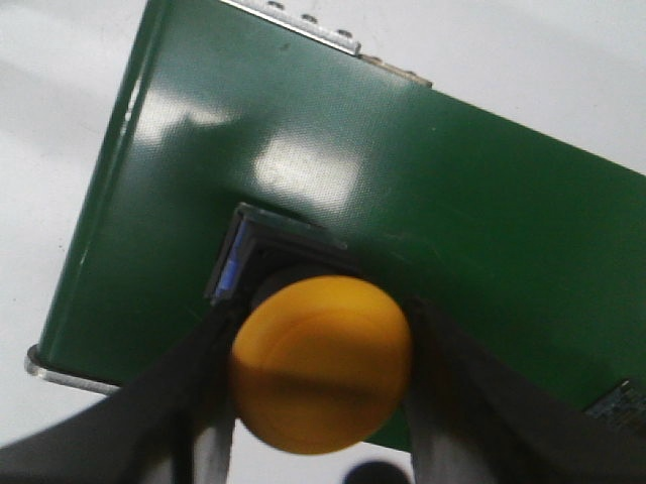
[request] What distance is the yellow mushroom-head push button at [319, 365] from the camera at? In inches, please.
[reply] 4.0 in
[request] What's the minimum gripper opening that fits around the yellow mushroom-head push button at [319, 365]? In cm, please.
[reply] 3.9 cm
